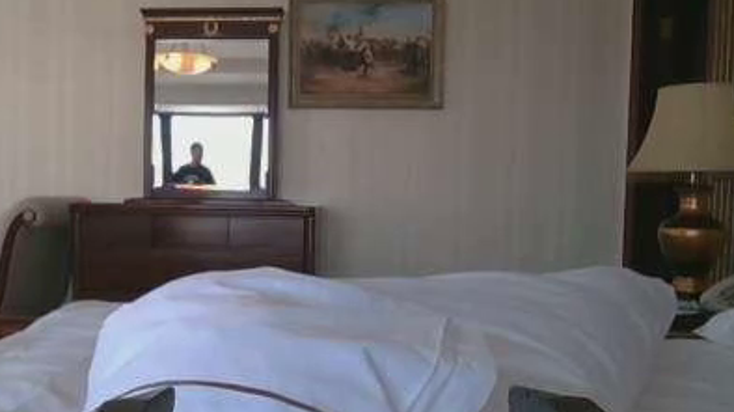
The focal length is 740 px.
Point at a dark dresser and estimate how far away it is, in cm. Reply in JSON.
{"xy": [140, 243], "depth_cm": 346.8}
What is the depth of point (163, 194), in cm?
389.6
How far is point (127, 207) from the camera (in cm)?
346.4
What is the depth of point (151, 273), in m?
3.47
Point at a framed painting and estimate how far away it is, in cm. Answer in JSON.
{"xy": [364, 45], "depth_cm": 381.1}
